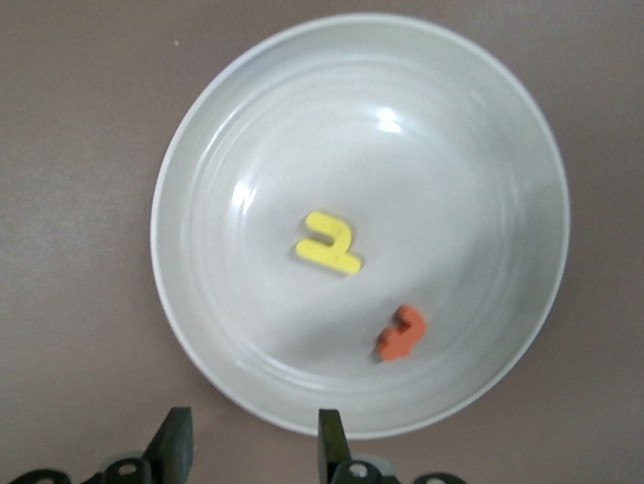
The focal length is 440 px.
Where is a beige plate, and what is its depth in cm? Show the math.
Location: (464, 170)
Edge pixels: (151, 227), (569, 227)
Span in the image = 569 - 151 = 418 px
True span ~ 19.7 cm
Distance from the camera = focal length * true span / span in the image = 440 * 19.7 / 418 = 20.7 cm
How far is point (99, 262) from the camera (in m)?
0.226
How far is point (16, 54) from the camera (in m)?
0.208
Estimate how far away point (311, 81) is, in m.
0.205
